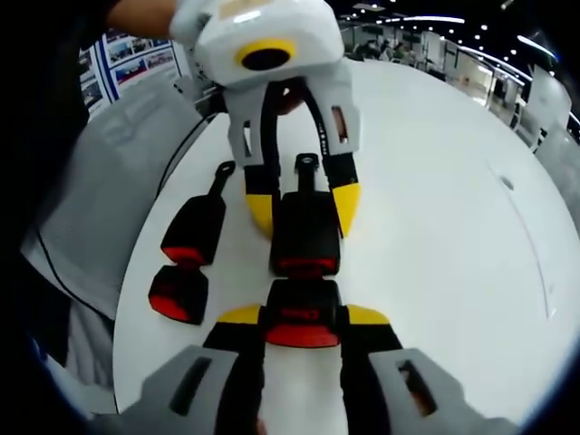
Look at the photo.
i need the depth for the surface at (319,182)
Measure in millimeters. ~212 millimetres
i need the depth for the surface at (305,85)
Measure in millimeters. ~100 millimetres
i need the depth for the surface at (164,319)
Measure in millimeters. ~133 millimetres
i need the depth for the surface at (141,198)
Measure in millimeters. ~239 millimetres
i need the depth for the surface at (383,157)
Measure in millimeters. ~233 millimetres
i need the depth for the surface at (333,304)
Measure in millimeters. ~109 millimetres
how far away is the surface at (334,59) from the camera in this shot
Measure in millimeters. ~76 millimetres
